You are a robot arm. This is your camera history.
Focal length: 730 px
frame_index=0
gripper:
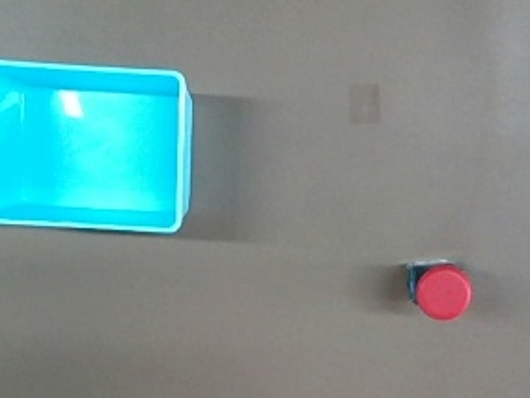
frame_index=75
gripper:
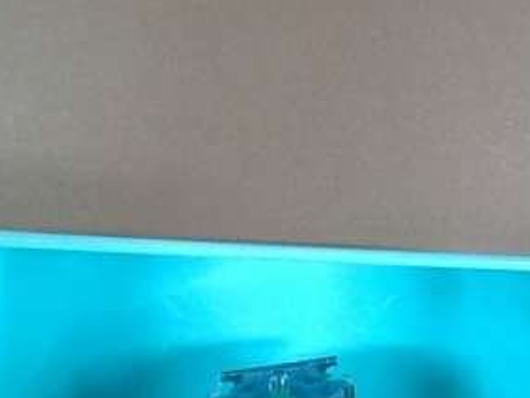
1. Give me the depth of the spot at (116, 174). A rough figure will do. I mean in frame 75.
approx. 24 cm
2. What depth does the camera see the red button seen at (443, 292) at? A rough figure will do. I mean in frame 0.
approx. 49 cm
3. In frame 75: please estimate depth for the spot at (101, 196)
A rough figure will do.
approx. 24 cm
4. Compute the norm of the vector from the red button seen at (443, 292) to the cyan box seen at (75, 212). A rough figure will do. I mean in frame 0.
approx. 28 cm
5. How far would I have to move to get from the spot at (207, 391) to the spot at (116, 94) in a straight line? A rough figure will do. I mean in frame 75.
approx. 10 cm
